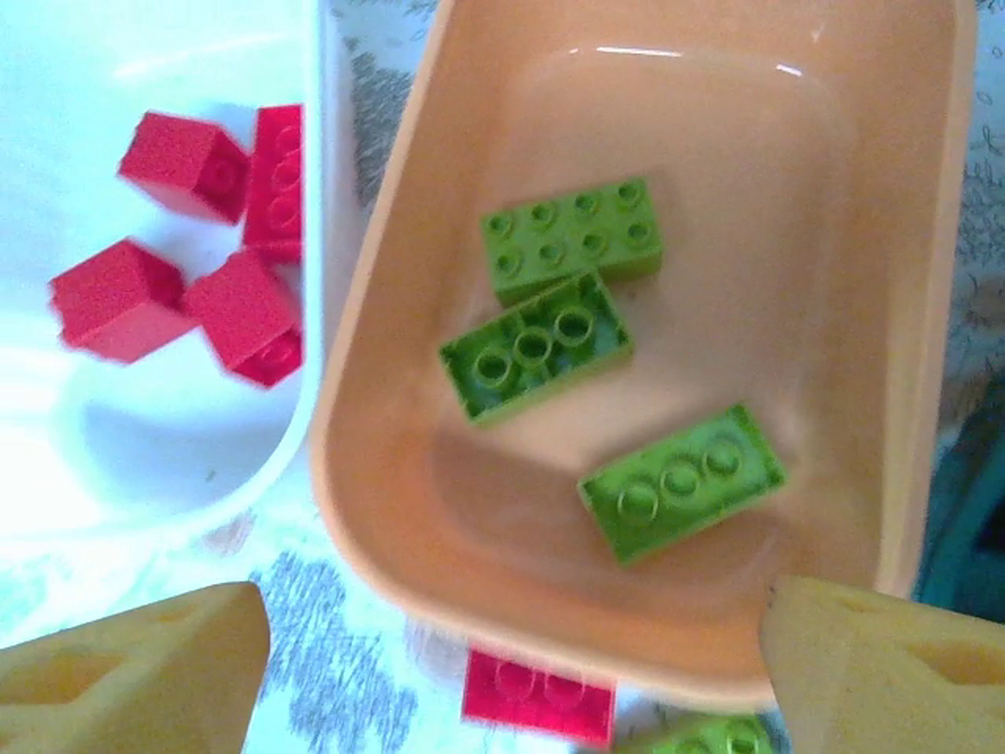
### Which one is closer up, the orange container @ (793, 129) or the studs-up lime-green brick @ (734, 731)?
The studs-up lime-green brick.

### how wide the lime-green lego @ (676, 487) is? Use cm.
3.2 centimeters.

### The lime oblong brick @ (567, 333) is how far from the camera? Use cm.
22.1 centimeters.

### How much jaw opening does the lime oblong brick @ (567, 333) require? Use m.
0.033 meters.

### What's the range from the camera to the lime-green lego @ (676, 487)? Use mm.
209 millimeters.

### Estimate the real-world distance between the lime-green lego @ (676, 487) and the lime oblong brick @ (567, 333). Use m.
0.065 meters.

